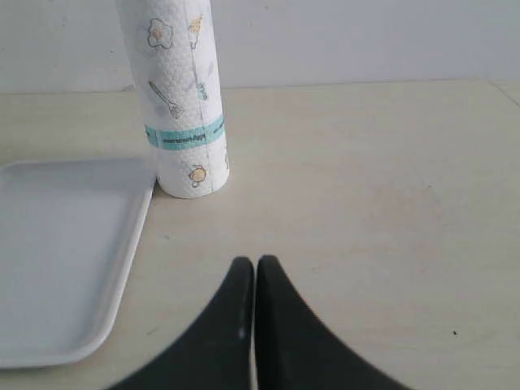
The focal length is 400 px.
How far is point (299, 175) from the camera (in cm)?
44.6
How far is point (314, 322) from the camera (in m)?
0.082
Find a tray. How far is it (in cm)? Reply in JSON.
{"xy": [57, 260], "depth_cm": 35.8}
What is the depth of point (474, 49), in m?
0.609
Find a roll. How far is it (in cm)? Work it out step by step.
Pixel: (180, 97)
Endpoints: (141, 101), (220, 90)
Apparent size = sqrt((220 - 141)**2 + (101 - 90)**2) = 80 px
Real size ~ 7.5 cm
Depth = focal length * real size / apparent size = 400 * 7.5 / 80 = 37.5 cm
